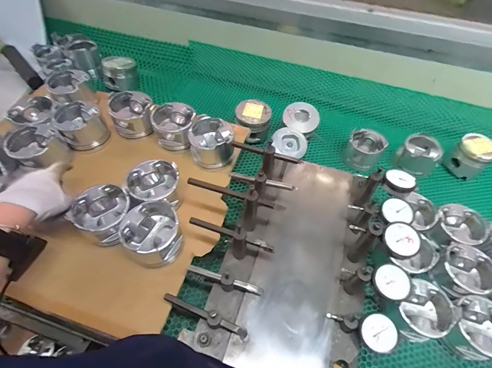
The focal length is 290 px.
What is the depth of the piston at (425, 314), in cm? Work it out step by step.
Edges: (412, 279), (454, 325)
Physical size ≈ 12.1 cm
Size in the image = √((454 − 412)² + (325 − 279)²) = 62 px
Depth = focal length × physical size / size in the image = 290 × 12.1 / 62 = 56.6 cm
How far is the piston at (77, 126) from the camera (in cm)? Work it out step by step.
Edges: (53, 126), (107, 126)
Physical size ≈ 12.3 cm
Size in the image = 107 − 53 = 54 px
Depth = focal length × physical size / size in the image = 290 × 12.3 / 54 = 66.1 cm
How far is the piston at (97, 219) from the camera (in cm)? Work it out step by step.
Edges: (65, 213), (126, 213)
Physical size ≈ 11.1 cm
Size in the image = 126 − 65 = 61 px
Depth = focal length × physical size / size in the image = 290 × 11.1 / 61 = 52.8 cm
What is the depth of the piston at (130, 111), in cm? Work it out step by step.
Edges: (130, 90), (130, 139)
Physical size ≈ 11.7 cm
Size in the image = 139 − 90 = 49 px
Depth = focal length × physical size / size in the image = 290 × 11.7 / 49 = 69.2 cm
